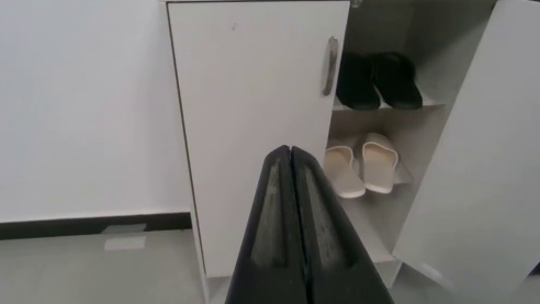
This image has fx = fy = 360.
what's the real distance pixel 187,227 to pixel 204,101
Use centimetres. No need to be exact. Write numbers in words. Sixty-one centimetres
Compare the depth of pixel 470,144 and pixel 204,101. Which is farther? Pixel 470,144
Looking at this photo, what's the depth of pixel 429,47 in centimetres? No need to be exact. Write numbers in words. Seventy-four centimetres
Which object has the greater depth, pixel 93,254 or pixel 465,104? Pixel 93,254
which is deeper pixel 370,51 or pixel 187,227 Pixel 187,227
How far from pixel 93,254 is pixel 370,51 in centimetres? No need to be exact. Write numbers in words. Ninety centimetres
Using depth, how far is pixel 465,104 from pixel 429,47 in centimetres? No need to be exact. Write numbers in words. Sixteen centimetres
